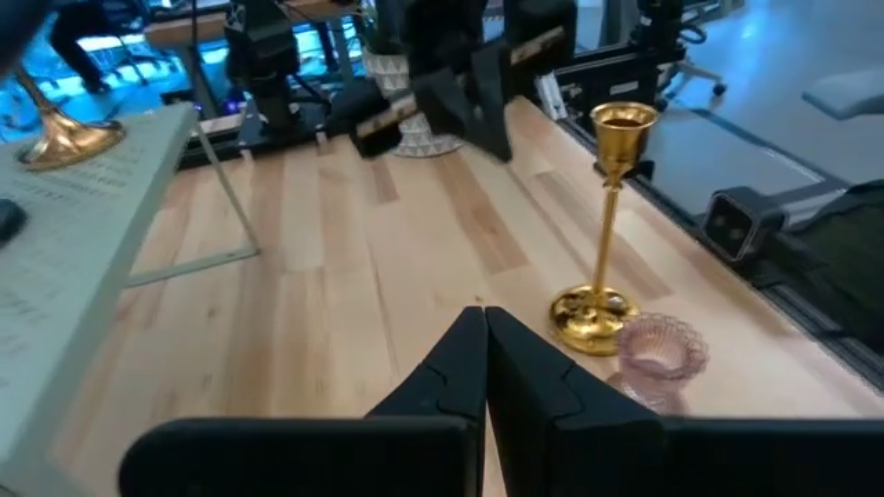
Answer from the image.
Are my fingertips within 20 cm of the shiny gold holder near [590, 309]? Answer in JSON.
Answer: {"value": false}
